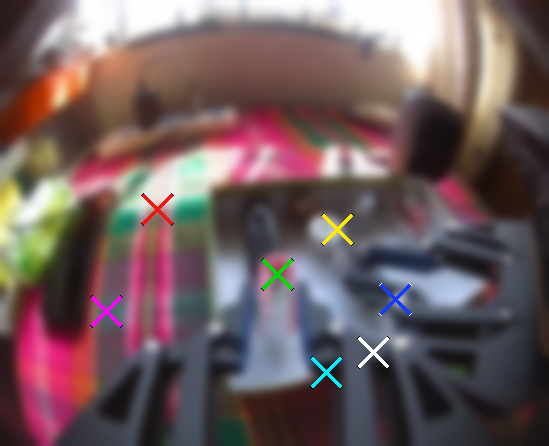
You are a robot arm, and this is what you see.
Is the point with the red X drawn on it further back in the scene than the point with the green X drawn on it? Yes.
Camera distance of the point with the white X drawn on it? 65 millimeters.
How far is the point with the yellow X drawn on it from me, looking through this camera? 161 millimeters.
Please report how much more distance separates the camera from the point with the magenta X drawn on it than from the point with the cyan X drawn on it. 57 millimeters.
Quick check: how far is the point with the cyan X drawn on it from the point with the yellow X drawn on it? 114 millimeters.
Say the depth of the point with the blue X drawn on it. 95 millimeters.
